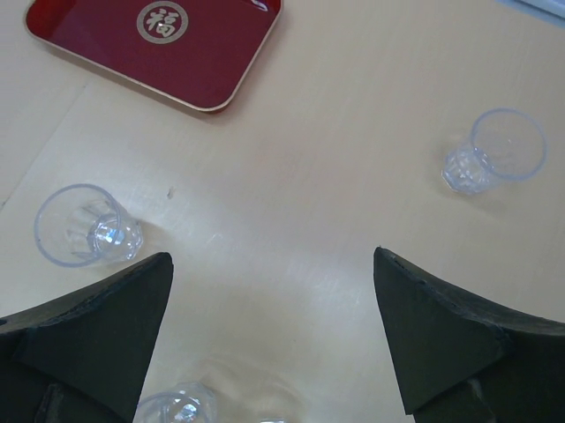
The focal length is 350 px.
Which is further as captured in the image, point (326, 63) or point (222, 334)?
point (326, 63)

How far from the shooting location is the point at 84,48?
367 millimetres

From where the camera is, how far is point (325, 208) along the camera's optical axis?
1.106 feet

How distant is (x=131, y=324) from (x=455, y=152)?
339 mm

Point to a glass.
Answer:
(177, 410)

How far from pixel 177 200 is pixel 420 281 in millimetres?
274

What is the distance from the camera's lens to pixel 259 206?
1.101ft

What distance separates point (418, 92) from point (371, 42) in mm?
76

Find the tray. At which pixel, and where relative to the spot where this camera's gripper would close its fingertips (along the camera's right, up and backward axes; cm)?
[159,48], offset (-12.8, 19.6, -22.1)

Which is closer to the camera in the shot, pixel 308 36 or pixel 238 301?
pixel 238 301

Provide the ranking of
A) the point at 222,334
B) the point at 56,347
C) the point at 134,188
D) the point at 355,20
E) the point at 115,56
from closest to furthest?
1. the point at 56,347
2. the point at 222,334
3. the point at 134,188
4. the point at 115,56
5. the point at 355,20

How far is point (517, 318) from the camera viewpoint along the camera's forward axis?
7.5 centimetres

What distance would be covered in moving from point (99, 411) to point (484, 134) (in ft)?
1.28

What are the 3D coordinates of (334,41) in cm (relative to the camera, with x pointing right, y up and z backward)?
(5.5, 19.0, -38.2)

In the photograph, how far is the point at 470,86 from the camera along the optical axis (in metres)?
0.37

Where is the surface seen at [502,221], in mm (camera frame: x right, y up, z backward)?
(215, -7, -339)

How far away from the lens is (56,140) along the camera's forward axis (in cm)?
34.5

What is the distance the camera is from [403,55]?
381 millimetres

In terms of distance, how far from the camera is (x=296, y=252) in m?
0.33
